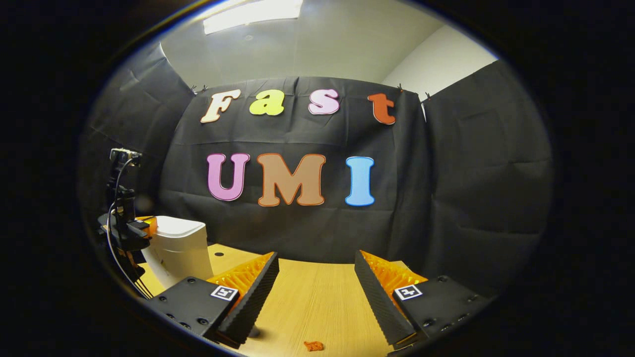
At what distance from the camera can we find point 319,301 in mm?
444

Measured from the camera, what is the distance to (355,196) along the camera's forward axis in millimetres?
834

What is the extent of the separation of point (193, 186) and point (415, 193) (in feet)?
4.318

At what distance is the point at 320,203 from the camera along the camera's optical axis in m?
0.838

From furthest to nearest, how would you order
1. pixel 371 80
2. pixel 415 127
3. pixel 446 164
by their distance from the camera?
pixel 371 80 > pixel 415 127 > pixel 446 164

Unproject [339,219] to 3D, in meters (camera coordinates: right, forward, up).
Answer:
(0.140, 0.829, -0.146)

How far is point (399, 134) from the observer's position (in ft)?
2.841

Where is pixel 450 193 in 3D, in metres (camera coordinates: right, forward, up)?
(0.766, 0.667, 0.004)

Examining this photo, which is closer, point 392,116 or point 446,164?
point 446,164

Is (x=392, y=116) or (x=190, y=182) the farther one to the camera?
(x=392, y=116)

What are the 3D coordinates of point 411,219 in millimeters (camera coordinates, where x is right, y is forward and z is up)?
(560, 795, -164)

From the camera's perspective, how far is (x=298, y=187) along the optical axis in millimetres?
843

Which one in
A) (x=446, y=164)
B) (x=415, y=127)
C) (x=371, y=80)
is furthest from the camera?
(x=371, y=80)

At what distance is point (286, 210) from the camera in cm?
84.2

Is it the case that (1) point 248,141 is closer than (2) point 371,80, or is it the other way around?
(1) point 248,141

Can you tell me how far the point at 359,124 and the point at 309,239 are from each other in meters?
0.810

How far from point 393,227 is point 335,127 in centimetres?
73.1

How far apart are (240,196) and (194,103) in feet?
3.034

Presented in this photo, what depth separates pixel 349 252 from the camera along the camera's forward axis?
811mm

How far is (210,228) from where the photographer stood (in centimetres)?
82.8

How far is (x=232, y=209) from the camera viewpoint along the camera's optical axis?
2.755ft

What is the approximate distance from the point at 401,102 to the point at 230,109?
1236 mm

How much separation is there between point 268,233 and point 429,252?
965mm
